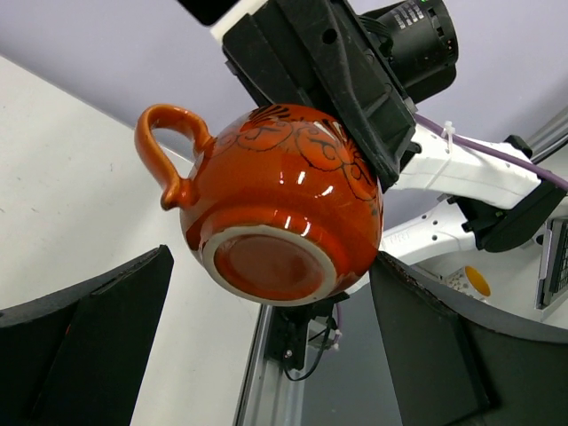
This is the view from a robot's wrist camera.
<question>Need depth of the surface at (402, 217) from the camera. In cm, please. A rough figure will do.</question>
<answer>~82 cm</answer>
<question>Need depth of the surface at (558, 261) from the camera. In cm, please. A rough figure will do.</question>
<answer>~56 cm</answer>
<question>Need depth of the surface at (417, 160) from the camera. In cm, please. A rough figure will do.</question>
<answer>~32 cm</answer>
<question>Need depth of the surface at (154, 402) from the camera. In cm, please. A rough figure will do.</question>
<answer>~43 cm</answer>
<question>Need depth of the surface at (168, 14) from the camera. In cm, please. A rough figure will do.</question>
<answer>~59 cm</answer>
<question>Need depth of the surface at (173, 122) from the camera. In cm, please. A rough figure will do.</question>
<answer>~15 cm</answer>
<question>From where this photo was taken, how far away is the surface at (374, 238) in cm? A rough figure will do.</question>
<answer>~13 cm</answer>
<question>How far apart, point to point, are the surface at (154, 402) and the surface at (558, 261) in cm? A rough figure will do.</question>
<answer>~64 cm</answer>
